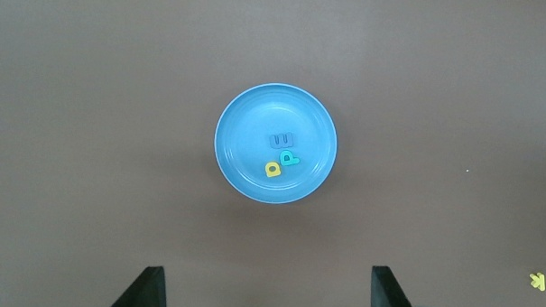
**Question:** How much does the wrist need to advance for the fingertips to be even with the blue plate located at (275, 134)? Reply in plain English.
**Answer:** The approach-axis offset between the TCP and the blue plate is 42.6 centimeters.

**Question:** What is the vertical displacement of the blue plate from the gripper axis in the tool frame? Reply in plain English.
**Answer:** In the tool frame, the up-or-down offset from the tool line to the blue plate is 3.5 centimeters up.

